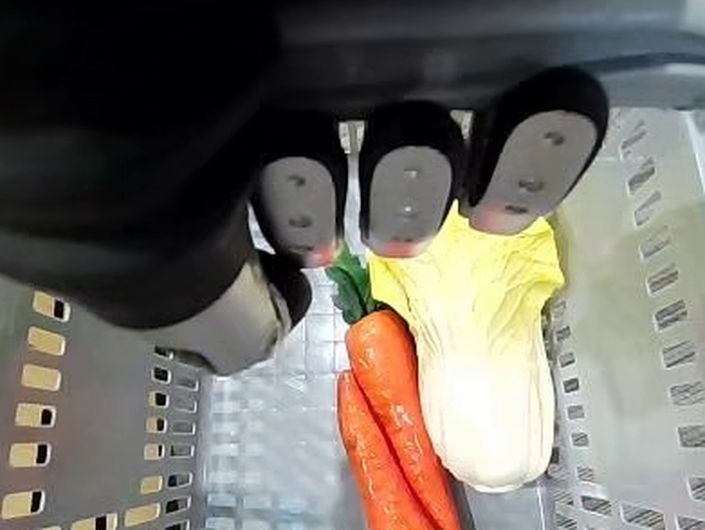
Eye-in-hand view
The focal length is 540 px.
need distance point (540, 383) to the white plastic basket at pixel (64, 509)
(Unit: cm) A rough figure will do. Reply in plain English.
Straight line: 23 cm.
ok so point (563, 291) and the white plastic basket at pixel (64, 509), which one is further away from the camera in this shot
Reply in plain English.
Point (563, 291), it's more distant.
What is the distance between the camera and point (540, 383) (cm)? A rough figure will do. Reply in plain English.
It's about 30 cm away.
